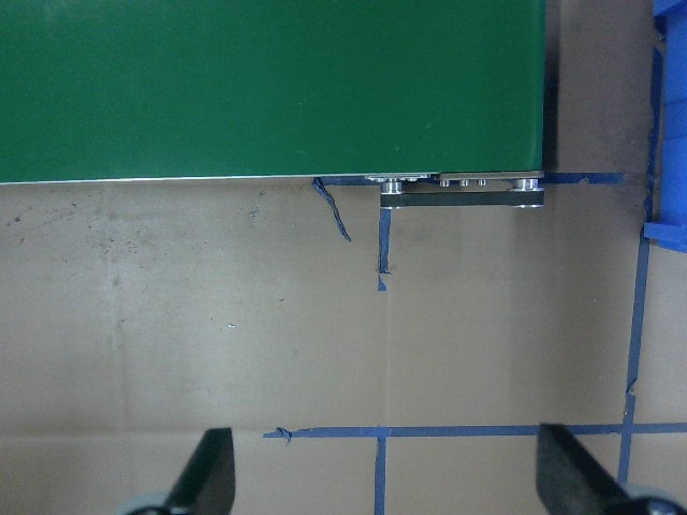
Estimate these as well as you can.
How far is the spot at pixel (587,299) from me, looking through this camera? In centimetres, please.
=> 46.3
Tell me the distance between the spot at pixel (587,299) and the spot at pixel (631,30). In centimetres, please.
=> 24.0
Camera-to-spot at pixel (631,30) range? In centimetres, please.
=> 43.0
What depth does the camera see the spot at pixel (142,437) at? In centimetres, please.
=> 47.6
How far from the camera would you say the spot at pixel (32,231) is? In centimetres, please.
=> 44.8
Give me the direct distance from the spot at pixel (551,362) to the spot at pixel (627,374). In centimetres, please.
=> 7.5
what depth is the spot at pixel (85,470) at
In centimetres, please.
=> 48.0
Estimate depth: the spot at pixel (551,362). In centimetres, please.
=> 47.1
